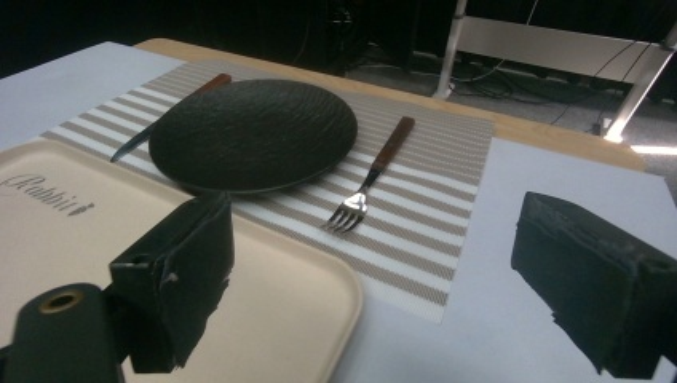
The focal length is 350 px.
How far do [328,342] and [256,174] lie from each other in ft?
0.541

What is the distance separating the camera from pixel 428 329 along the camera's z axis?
0.225 meters

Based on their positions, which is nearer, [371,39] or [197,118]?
[197,118]

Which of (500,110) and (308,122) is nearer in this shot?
(308,122)

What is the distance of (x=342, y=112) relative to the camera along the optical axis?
385 millimetres

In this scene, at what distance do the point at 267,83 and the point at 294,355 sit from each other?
0.327 m

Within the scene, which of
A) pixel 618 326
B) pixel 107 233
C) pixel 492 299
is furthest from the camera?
pixel 107 233

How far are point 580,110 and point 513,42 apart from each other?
0.542 meters

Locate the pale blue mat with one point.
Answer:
(511, 240)

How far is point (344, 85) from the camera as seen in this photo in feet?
1.731

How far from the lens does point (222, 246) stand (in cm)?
8.5

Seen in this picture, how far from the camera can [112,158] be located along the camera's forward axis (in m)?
0.349

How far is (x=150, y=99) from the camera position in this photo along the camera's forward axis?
444 mm

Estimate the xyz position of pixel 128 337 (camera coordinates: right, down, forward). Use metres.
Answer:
(-0.039, 0.027, 0.064)

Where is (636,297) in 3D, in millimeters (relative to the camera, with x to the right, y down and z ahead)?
(52, 19, 61)

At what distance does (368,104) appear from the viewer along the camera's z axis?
445 mm

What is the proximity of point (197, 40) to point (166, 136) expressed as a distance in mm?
1323

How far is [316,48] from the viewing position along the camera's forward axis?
160.2 cm
